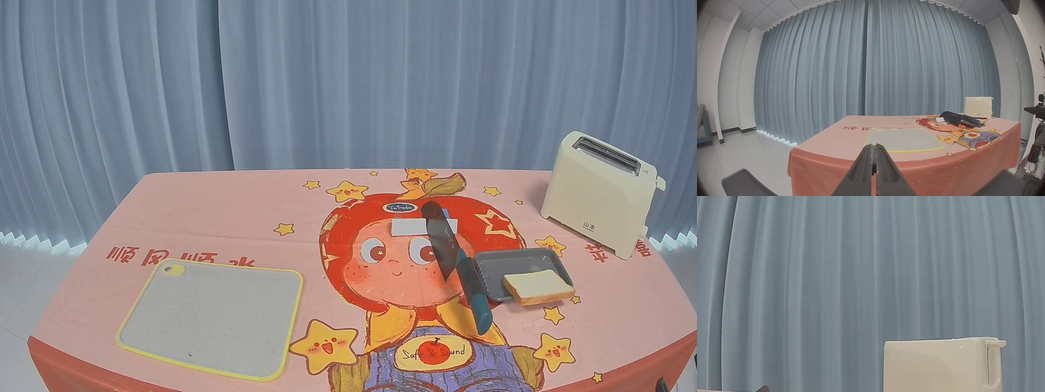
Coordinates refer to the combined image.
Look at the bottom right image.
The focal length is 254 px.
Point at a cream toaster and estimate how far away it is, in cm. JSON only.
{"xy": [943, 385], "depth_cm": 45.1}
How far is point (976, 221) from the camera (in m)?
1.283
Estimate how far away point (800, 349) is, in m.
1.216
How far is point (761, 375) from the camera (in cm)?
121.3
